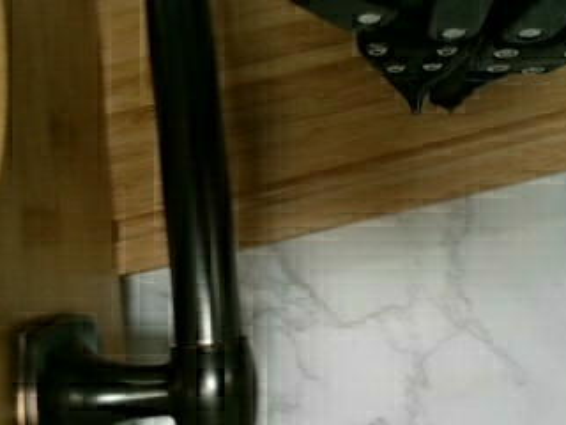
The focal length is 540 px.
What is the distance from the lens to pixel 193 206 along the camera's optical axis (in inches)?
7.07

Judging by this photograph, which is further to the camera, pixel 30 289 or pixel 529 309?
pixel 529 309

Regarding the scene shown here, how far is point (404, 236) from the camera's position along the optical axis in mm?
247

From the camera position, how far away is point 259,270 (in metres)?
0.254

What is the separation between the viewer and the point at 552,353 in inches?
9.36

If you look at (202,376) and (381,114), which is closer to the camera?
(202,376)

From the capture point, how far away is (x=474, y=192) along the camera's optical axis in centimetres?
23.9

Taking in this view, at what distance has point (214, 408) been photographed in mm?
170

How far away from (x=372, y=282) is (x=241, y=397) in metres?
0.095

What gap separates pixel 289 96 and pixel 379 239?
77mm

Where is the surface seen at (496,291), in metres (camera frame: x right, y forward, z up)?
(0.096, 0.242, -0.036)

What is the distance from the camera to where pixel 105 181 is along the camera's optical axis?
0.239 meters

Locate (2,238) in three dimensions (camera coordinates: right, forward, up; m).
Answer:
(-0.080, 0.163, -0.007)

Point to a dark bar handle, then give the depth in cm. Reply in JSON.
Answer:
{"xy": [193, 177], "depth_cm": 18.0}

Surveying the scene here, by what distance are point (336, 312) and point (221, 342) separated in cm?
8.6

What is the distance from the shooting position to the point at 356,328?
0.247 meters

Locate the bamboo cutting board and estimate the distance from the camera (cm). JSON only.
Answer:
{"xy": [312, 133], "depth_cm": 24.2}

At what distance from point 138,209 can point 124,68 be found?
0.063m
